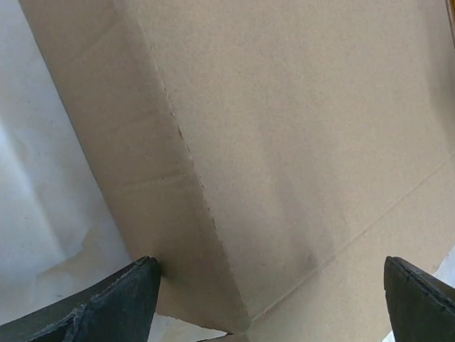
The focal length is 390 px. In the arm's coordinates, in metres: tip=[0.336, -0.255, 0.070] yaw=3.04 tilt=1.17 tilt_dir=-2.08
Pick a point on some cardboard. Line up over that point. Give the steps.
Cardboard: at (268, 115)
Going straight down, the gripper lands at: (253, 267)
Error right in the image ≈ 0.006 m
Error up in the image ≈ 0.064 m
Image right, in the arm's axes = (cos(yaw), sin(yaw)) = (cos(3.04), sin(3.04)) = (-0.995, 0.101)
Image up, in the arm's axes = (-sin(yaw), cos(yaw)) = (-0.101, -0.995)
Move = error right × image right + error up × image up = 0.006 × (-0.995, 0.101) + 0.064 × (-0.101, -0.995) = (-0.012, -0.063) m
Target = tip + move = (0.336, -0.255) + (-0.012, -0.063) = (0.324, -0.318) m
Distance to move = √((-0.012)² + (-0.063)²) = 0.064 m
Already lined up (within 0.02 m)? 0.064 ≥ 0.02, so no
